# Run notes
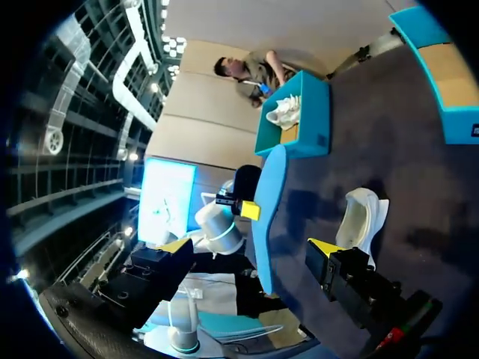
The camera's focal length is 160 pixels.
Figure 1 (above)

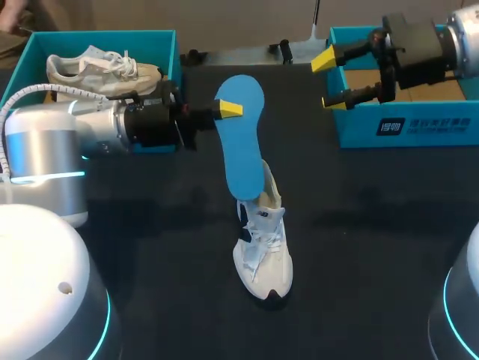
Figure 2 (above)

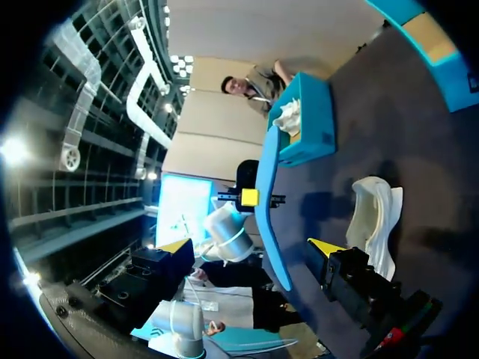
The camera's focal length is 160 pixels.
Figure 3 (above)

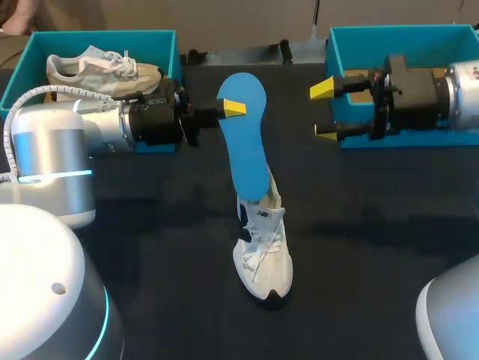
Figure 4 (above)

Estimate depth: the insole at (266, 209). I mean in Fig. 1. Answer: 8.8 in
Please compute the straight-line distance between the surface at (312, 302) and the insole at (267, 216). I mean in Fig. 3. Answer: 19.1 in
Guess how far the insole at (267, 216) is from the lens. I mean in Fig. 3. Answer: 7.7 in
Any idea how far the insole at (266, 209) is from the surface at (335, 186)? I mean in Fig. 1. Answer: 13.3 in
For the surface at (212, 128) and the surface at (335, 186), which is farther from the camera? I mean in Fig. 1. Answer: The surface at (212, 128)
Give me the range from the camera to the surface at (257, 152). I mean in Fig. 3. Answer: 90.4 in
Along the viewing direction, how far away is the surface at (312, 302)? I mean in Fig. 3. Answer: 16.2 in
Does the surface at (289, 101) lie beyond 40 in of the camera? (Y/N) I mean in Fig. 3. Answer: N
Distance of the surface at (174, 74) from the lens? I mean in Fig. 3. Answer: 170.8 in
